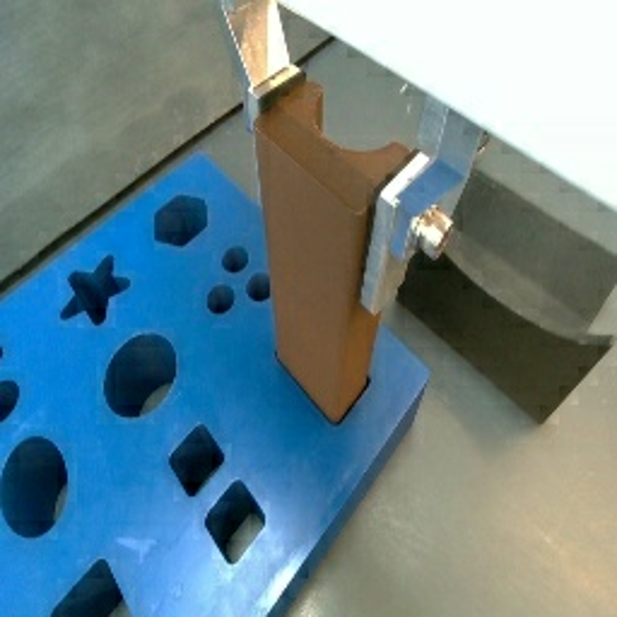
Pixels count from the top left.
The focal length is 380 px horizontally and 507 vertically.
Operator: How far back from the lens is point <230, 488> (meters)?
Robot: 0.195 meters.
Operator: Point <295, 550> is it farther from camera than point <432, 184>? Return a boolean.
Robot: True
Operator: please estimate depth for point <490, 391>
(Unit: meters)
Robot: 0.265 meters.
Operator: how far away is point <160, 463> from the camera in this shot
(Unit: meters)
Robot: 0.199 meters.
